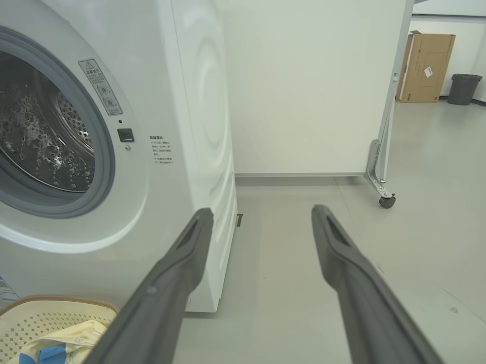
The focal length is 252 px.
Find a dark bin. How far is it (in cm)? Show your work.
Pixel: (463, 88)
Endpoints: (450, 87), (474, 91)
Span in the image = sqrt((474 - 450)^2 + (91 - 87)^2) = 24 px
Actual span ≈ 25.5 cm
Depth = focal length * actual span / span in the image = 252 * 25.5 / 24 = 267.8 cm
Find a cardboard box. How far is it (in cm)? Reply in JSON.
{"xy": [425, 65], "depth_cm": 241.1}
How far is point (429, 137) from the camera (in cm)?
167.8
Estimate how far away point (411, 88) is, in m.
2.517
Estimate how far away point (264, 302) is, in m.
0.635
